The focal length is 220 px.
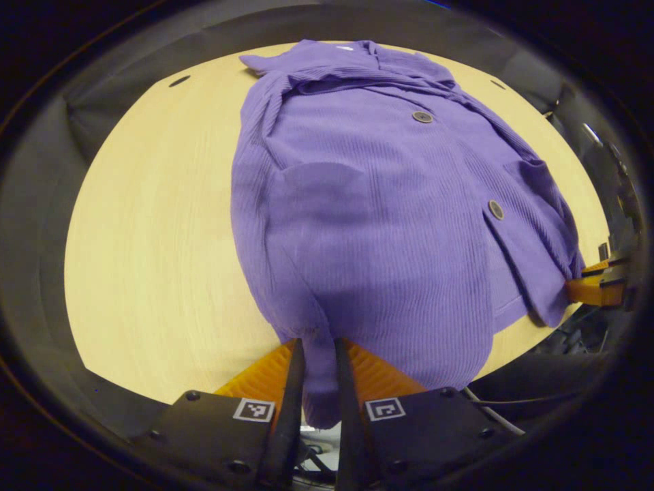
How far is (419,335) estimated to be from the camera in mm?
132

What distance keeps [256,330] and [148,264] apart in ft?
0.391

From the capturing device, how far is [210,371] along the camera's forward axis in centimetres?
12.9

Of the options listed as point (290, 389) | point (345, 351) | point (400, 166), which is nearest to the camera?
point (290, 389)

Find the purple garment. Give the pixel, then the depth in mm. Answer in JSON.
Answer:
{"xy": [374, 224], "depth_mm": 152}

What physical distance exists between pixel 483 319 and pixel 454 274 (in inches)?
2.03

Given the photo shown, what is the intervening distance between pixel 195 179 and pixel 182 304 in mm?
126

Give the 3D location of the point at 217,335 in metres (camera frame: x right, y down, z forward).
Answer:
(-0.082, 0.077, 0.137)

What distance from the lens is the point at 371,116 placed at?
183mm

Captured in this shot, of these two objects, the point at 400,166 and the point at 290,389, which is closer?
the point at 290,389

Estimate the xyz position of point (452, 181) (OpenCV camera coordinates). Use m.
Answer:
(0.110, -0.064, 0.161)

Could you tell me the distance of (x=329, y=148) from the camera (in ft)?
0.547

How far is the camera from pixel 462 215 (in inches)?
6.01

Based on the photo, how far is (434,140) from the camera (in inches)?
6.81

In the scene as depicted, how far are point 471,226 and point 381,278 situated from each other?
9.3 centimetres

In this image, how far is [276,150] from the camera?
0.160 meters

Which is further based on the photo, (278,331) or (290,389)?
(278,331)

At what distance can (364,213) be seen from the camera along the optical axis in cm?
15.2

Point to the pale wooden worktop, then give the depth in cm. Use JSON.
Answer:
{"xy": [157, 260], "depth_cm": 14.7}
